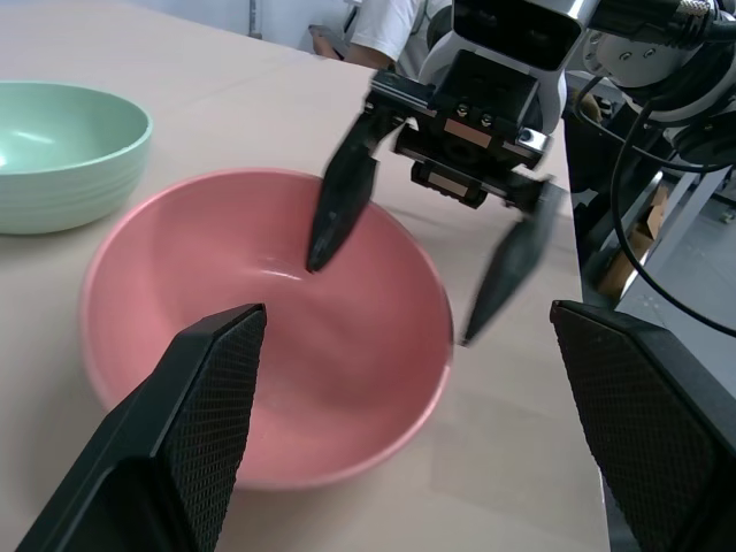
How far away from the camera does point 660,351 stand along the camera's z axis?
7.0cm

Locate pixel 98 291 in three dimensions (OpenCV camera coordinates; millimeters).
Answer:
(-100, 5, 167)

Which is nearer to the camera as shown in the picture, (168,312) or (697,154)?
(168,312)

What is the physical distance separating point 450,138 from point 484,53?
0.111 ft

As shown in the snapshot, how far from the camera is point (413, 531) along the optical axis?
178 mm

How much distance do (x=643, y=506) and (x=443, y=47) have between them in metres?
0.17

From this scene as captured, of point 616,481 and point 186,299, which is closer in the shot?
point 616,481

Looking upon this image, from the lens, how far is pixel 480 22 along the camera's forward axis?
162 millimetres

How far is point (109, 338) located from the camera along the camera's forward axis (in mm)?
167

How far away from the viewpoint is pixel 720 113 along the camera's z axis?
27.4 cm

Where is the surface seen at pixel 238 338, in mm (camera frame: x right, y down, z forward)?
(-24, 11, 84)

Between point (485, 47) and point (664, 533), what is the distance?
164mm

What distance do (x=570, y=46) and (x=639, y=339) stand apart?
126 millimetres

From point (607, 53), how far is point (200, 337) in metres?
0.29

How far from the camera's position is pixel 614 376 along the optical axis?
7.7 centimetres

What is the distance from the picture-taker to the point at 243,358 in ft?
0.28

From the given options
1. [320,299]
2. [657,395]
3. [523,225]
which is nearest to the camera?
[657,395]

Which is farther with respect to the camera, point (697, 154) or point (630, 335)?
point (697, 154)

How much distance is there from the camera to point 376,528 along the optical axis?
17.7 centimetres

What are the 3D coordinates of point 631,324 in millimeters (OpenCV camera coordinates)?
(46, 8, 78)

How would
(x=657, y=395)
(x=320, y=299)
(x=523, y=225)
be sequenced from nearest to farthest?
(x=657, y=395), (x=523, y=225), (x=320, y=299)

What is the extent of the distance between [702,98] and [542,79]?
6.62 inches

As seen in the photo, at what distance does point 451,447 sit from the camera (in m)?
0.21
